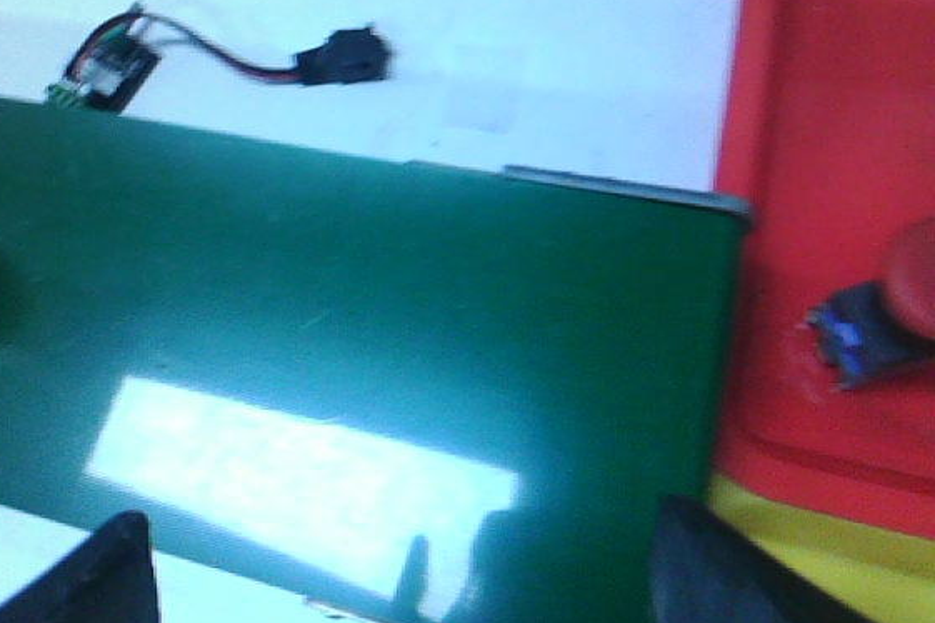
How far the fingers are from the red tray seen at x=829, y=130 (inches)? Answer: approximately 11.5 inches
